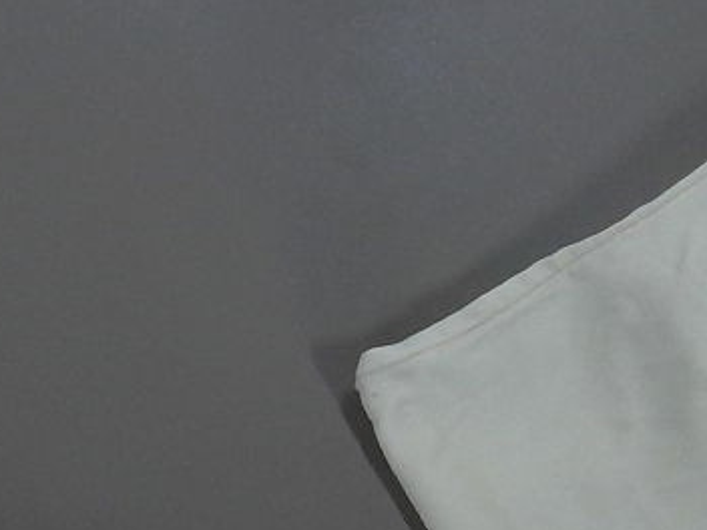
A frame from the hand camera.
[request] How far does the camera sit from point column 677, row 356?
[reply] 0.288 m
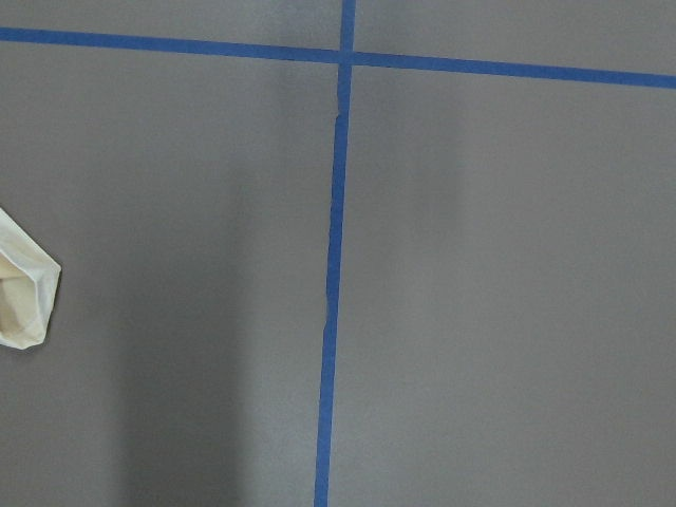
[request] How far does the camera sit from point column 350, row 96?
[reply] 0.370 m
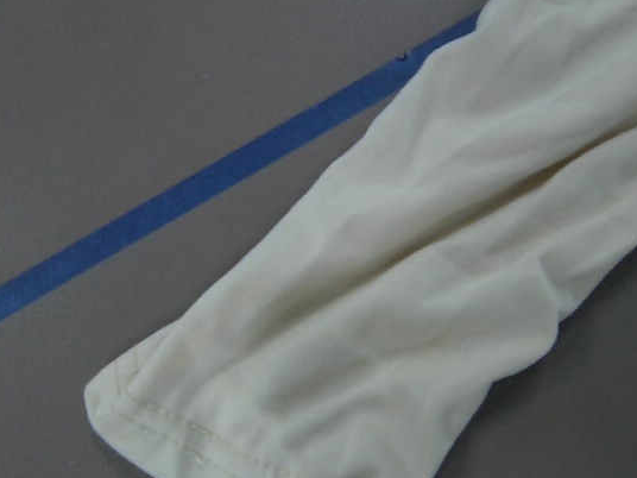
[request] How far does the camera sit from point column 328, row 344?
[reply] 0.159 m
